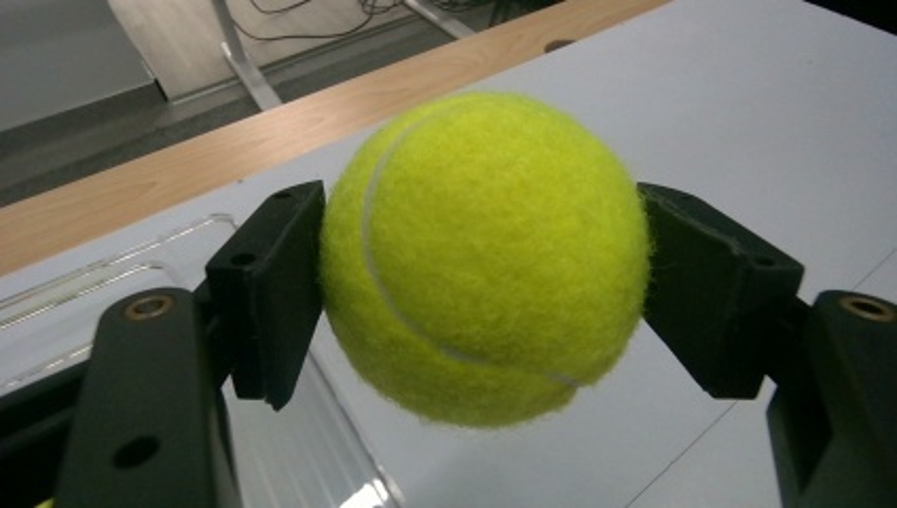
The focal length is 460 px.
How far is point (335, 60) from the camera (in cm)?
171.0
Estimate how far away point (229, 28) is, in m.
1.542
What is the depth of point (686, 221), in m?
0.090
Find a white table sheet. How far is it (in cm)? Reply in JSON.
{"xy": [771, 96], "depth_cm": 39.0}
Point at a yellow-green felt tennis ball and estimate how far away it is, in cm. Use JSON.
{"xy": [485, 255], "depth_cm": 8.2}
